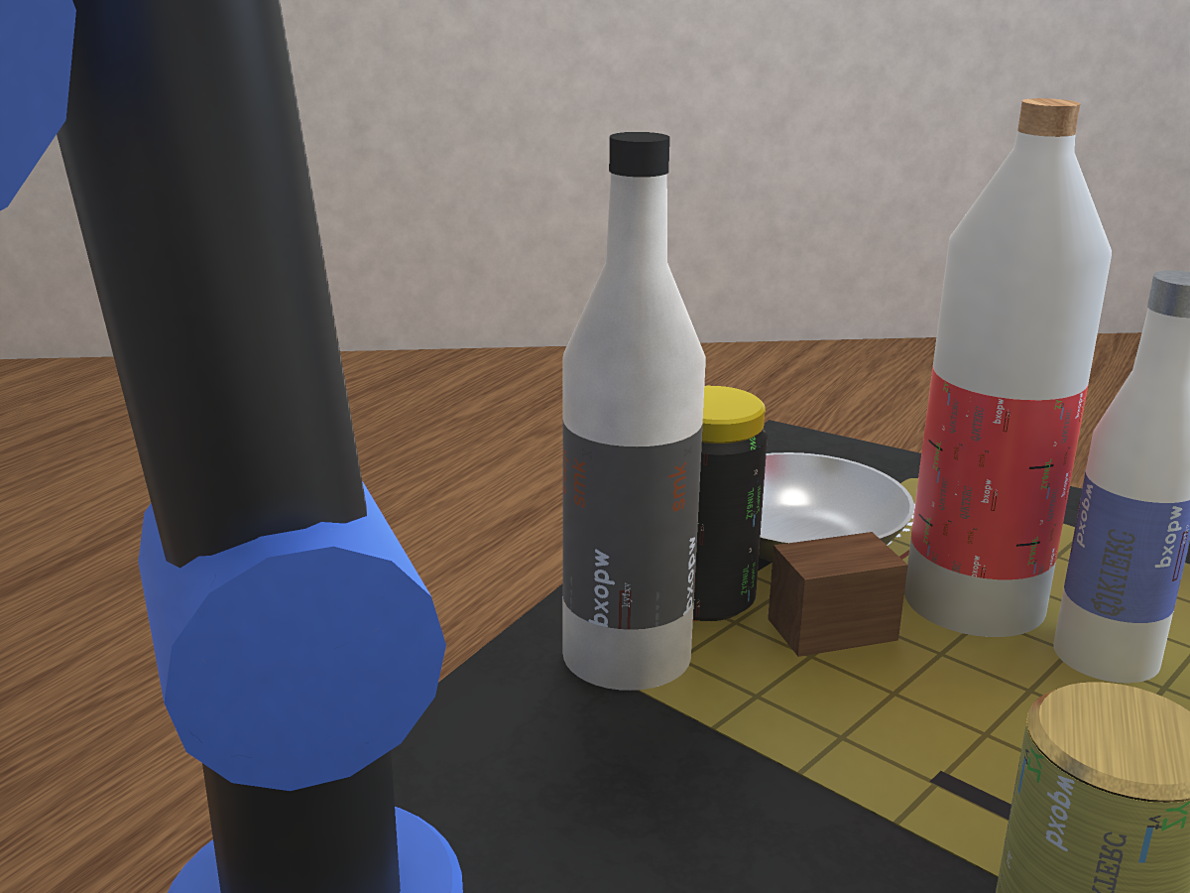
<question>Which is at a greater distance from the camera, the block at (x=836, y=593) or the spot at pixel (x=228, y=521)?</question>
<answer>Probably the block at (x=836, y=593).</answer>
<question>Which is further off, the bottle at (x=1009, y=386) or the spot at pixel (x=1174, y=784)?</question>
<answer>My answer is the bottle at (x=1009, y=386).</answer>
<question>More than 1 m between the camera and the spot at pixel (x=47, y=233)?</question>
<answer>Yes</answer>
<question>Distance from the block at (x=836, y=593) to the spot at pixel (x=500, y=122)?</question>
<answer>About 2.821 m apart.</answer>
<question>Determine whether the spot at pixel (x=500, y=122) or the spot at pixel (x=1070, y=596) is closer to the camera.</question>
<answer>The spot at pixel (x=1070, y=596), by the look of it.</answer>
